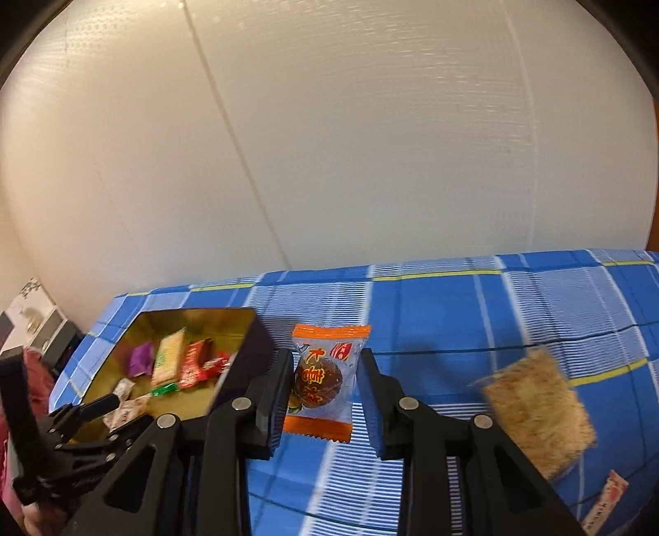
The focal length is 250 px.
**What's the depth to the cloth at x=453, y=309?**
24.0 cm

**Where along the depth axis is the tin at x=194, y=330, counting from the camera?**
33.3 cm

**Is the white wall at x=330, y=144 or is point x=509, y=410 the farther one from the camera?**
the white wall at x=330, y=144

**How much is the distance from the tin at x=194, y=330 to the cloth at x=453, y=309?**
34.1 cm

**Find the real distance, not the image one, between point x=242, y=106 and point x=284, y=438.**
38.5 cm

